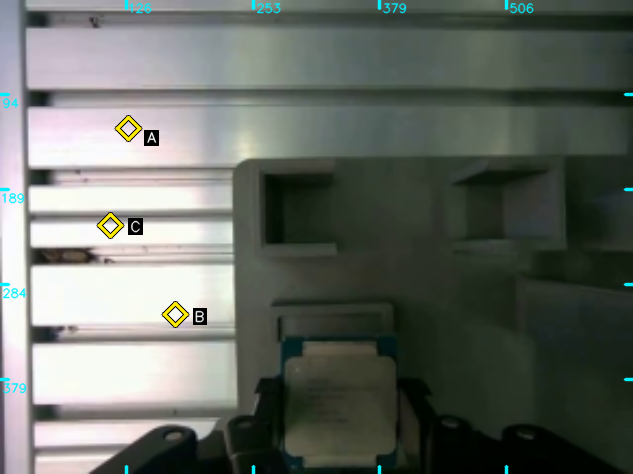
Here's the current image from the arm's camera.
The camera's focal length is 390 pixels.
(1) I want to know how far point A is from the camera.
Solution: about 19.6 centimeters
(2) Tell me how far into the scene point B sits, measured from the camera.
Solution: about 19.7 centimeters
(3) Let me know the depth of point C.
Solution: about 19.7 centimeters
